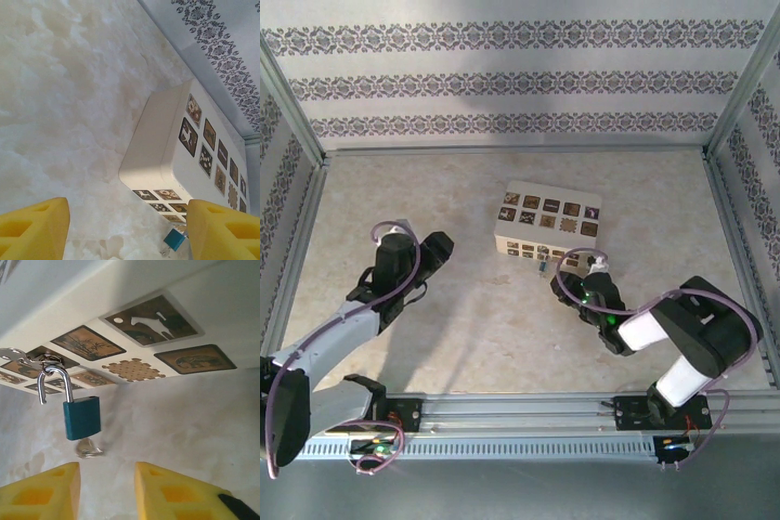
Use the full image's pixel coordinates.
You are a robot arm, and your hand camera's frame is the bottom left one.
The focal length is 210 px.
(1) how much further does the gripper need to advance to be level with the cream box at pixel (x=95, y=298)
Solution: 0.7 centimetres.
(2) the depth at the padlock at pixel (x=81, y=417)?
Solution: 13.1 centimetres.
(3) I need to center on the padlock at pixel (x=81, y=417). Shift left or right?
Solution: Left.
(4) Gripper needs to face the cream box at pixel (x=95, y=298). What's the shift across and up/down?
Solution: Left by 0.4 centimetres, then up by 7.0 centimetres.
(5) Looking at this frame, how far are the fingertips from the key at pixel (x=87, y=448)?
Solution: 6.2 centimetres.
